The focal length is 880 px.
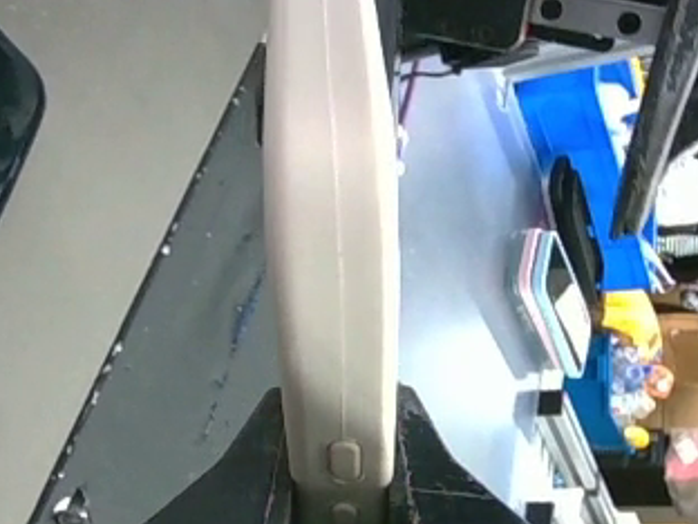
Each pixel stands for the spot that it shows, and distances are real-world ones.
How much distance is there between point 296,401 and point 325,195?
0.024 meters

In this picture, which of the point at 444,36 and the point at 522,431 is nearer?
the point at 444,36

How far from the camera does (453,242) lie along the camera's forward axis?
70.2 centimetres

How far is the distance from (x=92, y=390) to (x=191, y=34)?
0.592ft

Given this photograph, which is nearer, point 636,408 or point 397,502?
point 397,502

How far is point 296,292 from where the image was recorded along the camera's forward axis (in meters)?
0.081

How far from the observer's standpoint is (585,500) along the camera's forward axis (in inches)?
37.03

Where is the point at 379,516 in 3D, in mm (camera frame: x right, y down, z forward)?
(3, 29, 98)

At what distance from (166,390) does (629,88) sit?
86.3 cm

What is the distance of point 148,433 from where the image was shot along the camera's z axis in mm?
352

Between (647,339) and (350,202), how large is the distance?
3178mm

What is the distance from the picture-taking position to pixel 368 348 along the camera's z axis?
0.278 ft

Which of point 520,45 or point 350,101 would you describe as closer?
point 350,101

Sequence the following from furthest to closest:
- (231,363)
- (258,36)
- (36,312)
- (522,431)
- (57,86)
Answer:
(522,431), (258,36), (231,363), (57,86), (36,312)

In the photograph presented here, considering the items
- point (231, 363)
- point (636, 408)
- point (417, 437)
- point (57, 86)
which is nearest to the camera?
point (417, 437)

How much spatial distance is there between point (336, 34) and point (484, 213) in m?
0.708

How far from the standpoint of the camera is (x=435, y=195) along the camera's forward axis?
2.227 ft

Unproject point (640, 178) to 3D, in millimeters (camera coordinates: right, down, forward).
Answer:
(52, -15, 157)

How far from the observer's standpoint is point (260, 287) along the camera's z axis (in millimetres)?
441

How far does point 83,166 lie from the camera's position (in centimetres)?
34.2

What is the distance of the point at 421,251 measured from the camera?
64.1 centimetres

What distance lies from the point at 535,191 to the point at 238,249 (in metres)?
0.592

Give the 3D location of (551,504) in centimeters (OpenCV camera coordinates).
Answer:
(18.7, 22.4, 80.0)
